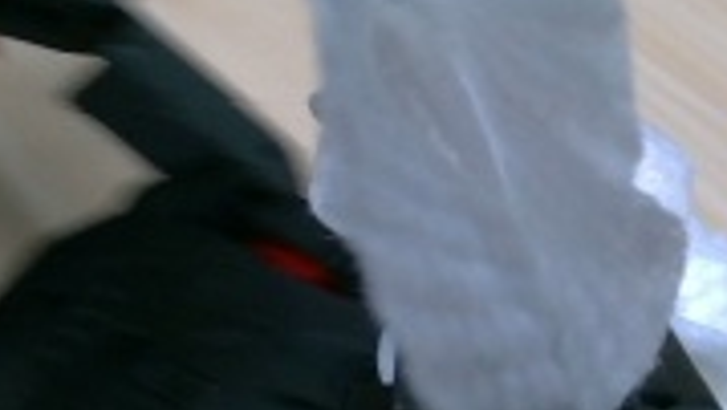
The camera is separated from the white wipe seen at column 493, row 192 by 8.3 centimetres.
Pixel column 306, row 30 sits 21.3 centimetres from the camera.
Relative to the camera, pixel column 391, row 71 sits at a depth of 8.5 centimetres.
Pixel column 505, row 351 is at a depth of 8.1 centimetres.
The distance separating the white wipe seen at column 493, row 192 and pixel column 586, row 302 is roughly 1.4 centimetres.
